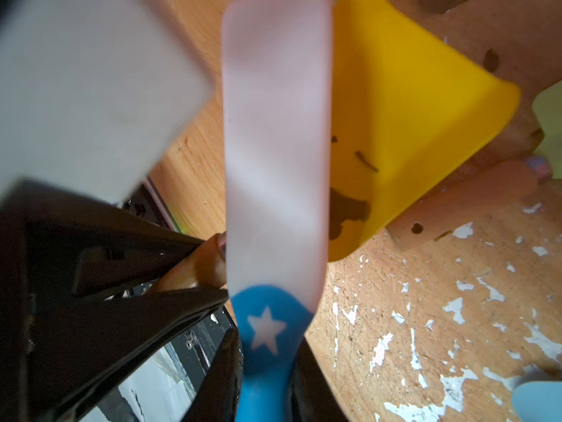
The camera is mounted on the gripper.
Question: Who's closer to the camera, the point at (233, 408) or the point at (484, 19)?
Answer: point at (233, 408)

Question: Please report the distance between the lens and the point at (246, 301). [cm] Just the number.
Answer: 7.5

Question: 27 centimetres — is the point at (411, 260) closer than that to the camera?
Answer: Yes

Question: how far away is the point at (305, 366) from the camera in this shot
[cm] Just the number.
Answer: 6.5

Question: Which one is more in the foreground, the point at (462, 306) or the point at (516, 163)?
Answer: point at (516, 163)

